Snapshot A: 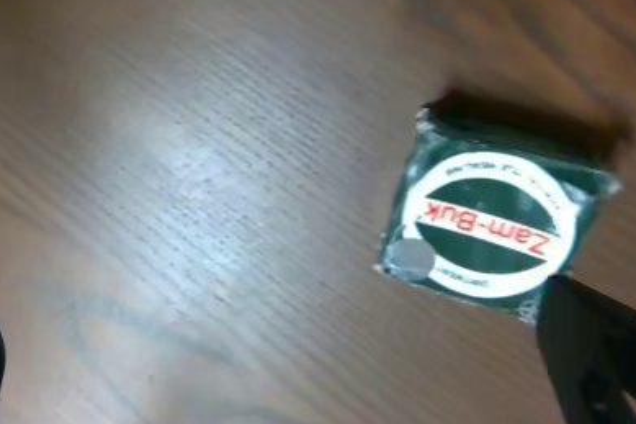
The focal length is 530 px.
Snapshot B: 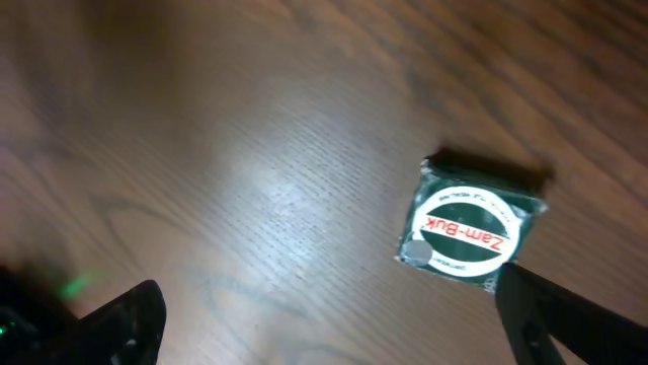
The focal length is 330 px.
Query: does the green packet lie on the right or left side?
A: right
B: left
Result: A
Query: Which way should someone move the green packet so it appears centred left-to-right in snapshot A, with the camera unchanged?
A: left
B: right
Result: A
